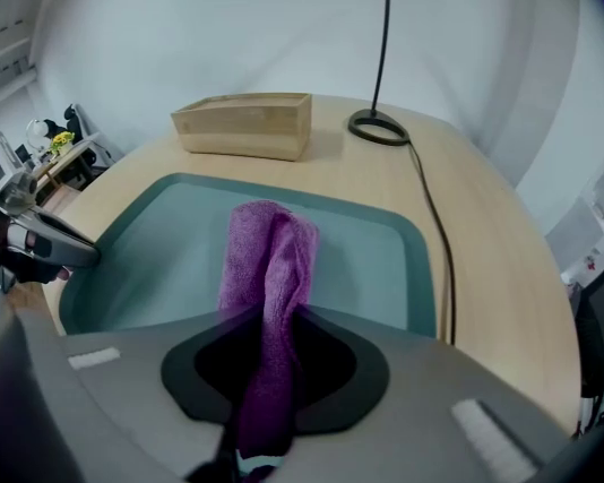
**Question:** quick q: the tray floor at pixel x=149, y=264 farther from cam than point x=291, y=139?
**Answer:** nope

